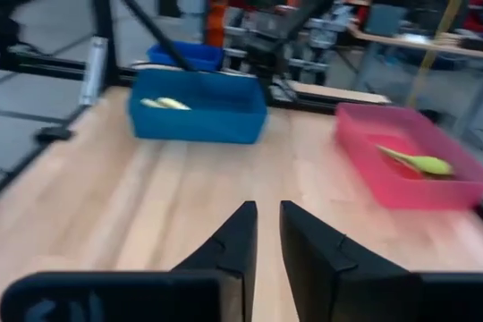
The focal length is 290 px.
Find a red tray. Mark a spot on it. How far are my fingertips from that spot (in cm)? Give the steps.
Where the fingertips would meet: pixel (265, 213), depth ≈ 10.9 cm
Red tray: pixel (391, 126), depth ≈ 65.5 cm
Forward = object depth - fingertip depth = 65.5 - 10.9 = 54.6 cm
Right of the fingertips ≈ 33.8 cm
Down from the fingertips ≈ -10.4 cm
Total distance = √(forward² + right² + down²) = √(54.6² + 33.8² + (-10.4)²) = 65.1 cm
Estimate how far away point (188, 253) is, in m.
0.358
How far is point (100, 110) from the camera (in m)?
0.598
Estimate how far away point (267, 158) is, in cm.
54.2
